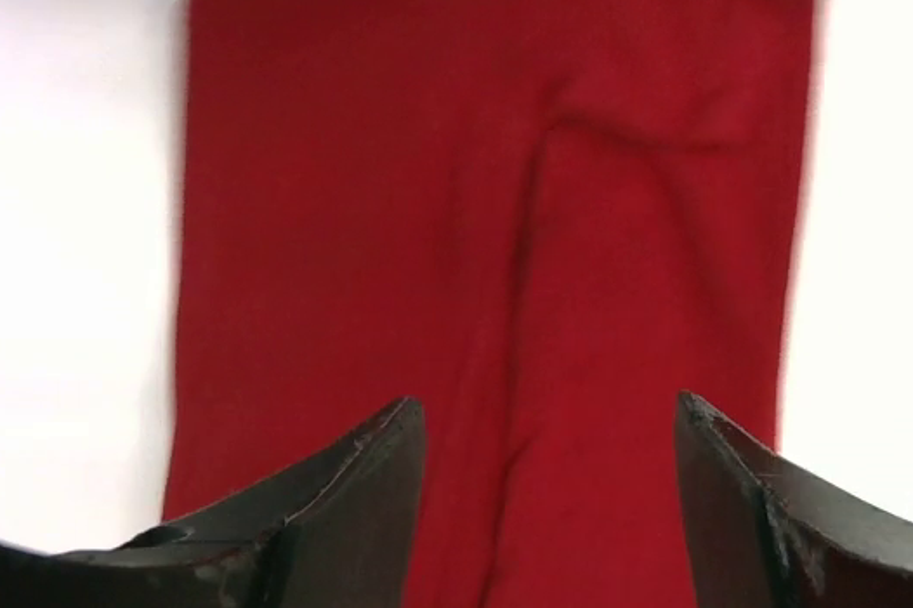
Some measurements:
Measured along the approach axis, the fingertips are short of the red t-shirt at x=499, y=169 by 132 mm.
The left-right offset of the red t-shirt at x=499, y=169 with respect to the end effector is 19 mm left.
